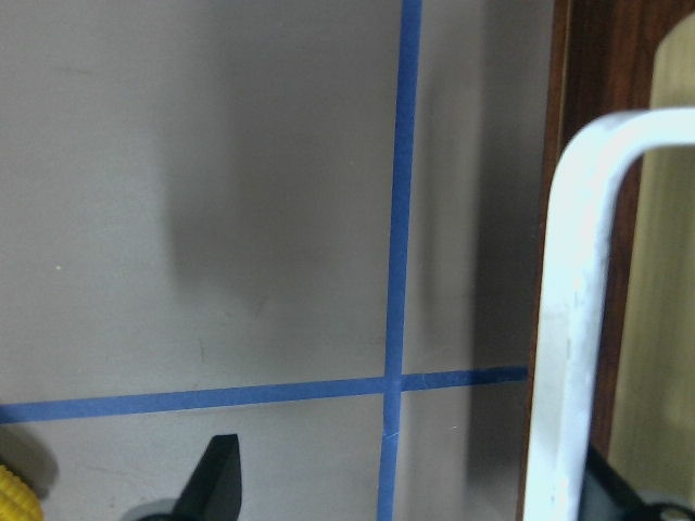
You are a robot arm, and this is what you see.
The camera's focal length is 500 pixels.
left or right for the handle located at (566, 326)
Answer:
Right
